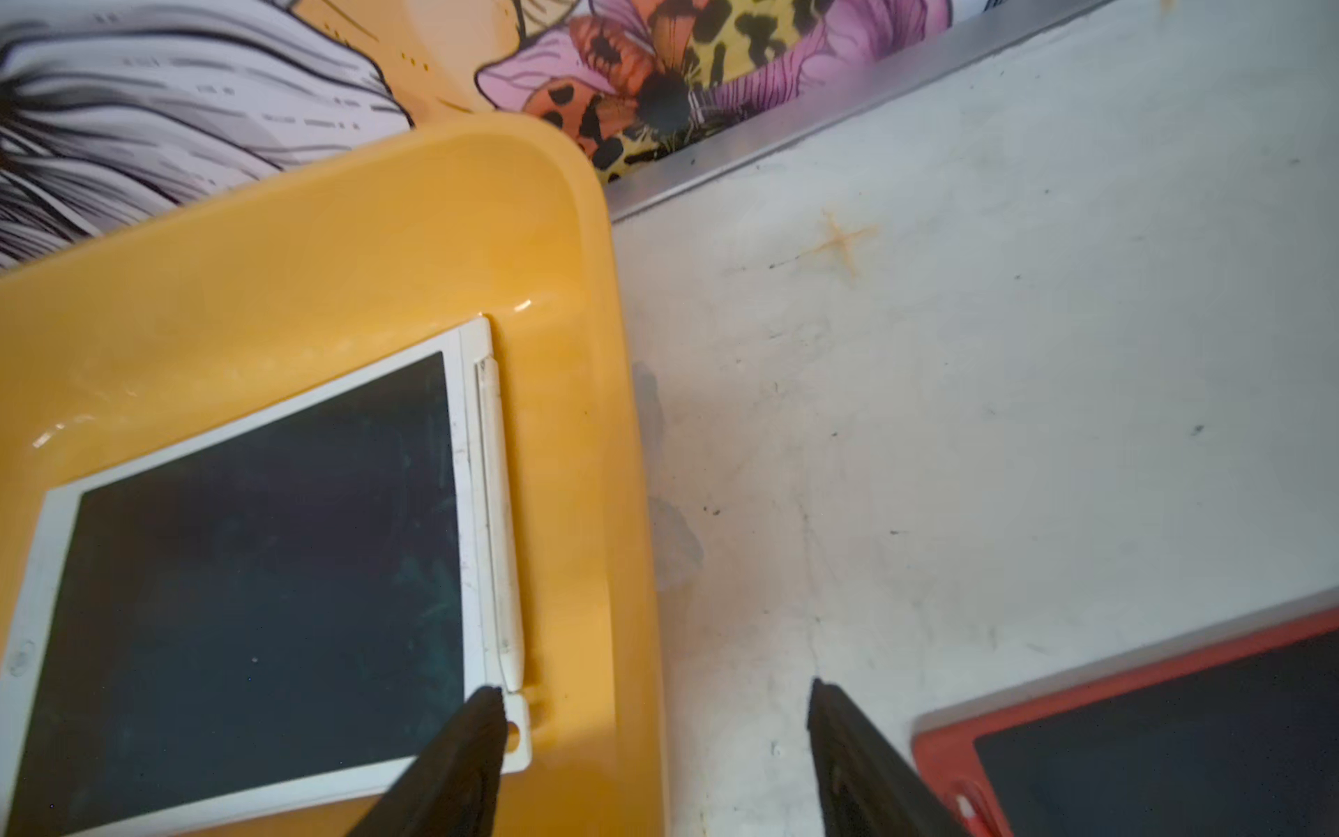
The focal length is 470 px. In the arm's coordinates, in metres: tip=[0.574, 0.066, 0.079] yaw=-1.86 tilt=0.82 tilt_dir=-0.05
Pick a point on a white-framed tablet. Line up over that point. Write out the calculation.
White-framed tablet: pixel (258, 626)
Going straight down, the gripper lands at: (707, 671)
Offset right in the image ≈ -0.181 m
Offset up in the image ≈ 0.010 m
Image right, in the arm's axes = (cos(yaw), sin(yaw)) = (cos(-1.86), sin(-1.86)) = (-0.285, -0.958)
Image up, in the arm's axes = (-sin(yaw), cos(yaw)) = (0.958, -0.285)
Move = offset right * image right + offset up * image up = -0.181 * (-0.285, -0.958) + 0.010 * (0.958, -0.285) = (0.061, 0.171) m
Goal = tip + move = (0.574, 0.066) + (0.061, 0.171) = (0.635, 0.237) m
Length of the move = sqrt(0.061^2 + 0.171^2) = 0.182 m
Lined up to begin with (within 0.02 m)? 0.182 >= 0.02, so no
